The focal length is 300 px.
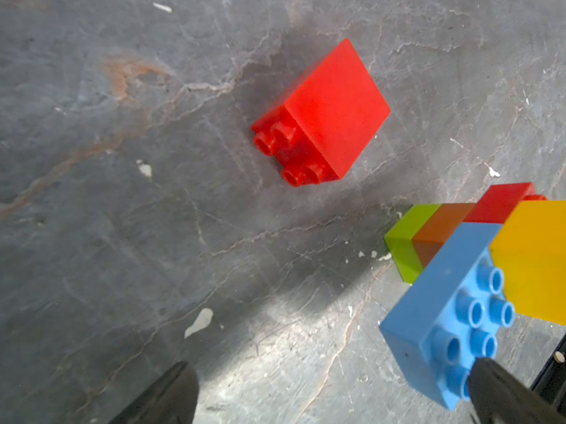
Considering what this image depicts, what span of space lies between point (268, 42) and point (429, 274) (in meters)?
0.11

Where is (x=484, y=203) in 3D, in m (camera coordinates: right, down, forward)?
(0.096, -0.004, 0.128)

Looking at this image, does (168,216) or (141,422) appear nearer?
(141,422)

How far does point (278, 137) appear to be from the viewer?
10.5 centimetres

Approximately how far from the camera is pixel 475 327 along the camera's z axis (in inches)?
3.73

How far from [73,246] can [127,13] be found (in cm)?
7.2

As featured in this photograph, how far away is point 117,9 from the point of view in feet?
0.35

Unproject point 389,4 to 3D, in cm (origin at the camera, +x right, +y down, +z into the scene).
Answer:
(6.0, -10.8, 15.7)

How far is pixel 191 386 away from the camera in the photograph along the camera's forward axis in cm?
9.9

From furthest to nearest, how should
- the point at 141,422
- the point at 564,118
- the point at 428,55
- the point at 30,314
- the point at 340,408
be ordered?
1. the point at 564,118
2. the point at 428,55
3. the point at 340,408
4. the point at 30,314
5. the point at 141,422

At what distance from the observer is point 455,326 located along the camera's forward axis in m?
0.10

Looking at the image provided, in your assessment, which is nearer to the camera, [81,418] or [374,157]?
[81,418]

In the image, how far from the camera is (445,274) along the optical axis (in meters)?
0.10

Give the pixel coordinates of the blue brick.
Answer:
(446, 319)

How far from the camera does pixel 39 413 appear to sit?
9.9 centimetres

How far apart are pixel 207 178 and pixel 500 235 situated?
116 millimetres

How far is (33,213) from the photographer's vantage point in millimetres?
98

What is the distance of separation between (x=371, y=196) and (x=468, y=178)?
9.3cm
